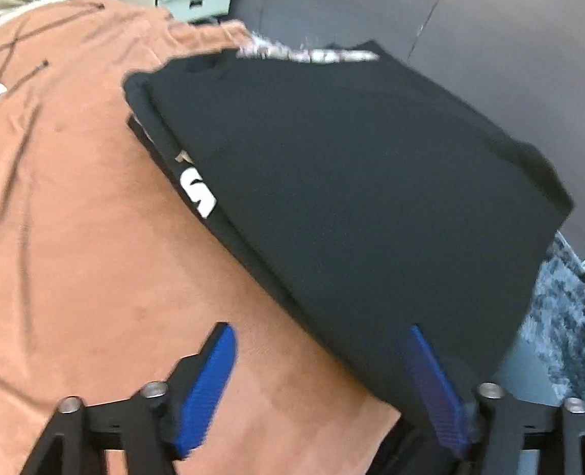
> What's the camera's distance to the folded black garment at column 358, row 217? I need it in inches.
7.2
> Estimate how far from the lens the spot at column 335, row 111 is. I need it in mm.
229
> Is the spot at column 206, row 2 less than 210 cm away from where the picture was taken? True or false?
True
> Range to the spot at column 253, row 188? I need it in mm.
183
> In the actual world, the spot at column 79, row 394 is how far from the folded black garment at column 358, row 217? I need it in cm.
21.6
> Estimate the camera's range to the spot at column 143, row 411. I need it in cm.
6.4
